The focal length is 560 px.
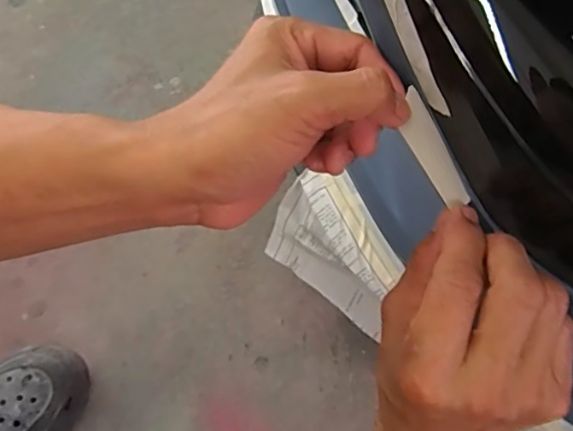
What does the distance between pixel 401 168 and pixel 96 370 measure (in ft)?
1.480

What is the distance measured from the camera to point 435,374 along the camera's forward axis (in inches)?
9.02

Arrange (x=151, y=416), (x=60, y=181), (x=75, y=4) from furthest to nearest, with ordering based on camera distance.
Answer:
(x=75, y=4), (x=151, y=416), (x=60, y=181)

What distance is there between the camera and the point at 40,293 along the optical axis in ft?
2.426

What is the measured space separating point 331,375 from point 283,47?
474mm

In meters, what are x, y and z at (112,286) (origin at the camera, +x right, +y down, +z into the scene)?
(-0.211, 0.086, 0.733)

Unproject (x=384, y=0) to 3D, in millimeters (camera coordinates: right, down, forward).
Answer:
(45, -98, 246)

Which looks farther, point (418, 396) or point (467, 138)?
point (467, 138)

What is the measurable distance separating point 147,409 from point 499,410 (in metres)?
0.510

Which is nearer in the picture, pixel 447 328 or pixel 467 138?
pixel 447 328

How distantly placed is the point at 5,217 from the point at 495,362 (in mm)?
223

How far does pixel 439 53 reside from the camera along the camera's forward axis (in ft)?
0.822

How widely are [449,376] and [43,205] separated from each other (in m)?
0.191

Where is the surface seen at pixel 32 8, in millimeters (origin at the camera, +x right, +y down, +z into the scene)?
(-421, -352, 983)

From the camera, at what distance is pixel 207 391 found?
2.167ft

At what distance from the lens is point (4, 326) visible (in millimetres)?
725

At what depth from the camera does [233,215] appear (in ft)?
0.900

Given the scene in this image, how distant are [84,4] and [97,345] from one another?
590 millimetres

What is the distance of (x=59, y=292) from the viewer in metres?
0.738

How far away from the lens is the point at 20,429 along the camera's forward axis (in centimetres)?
61.2

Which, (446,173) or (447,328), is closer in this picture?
(447,328)

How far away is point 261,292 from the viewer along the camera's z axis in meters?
0.702

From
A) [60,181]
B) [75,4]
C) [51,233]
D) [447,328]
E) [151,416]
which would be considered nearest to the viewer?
[447,328]
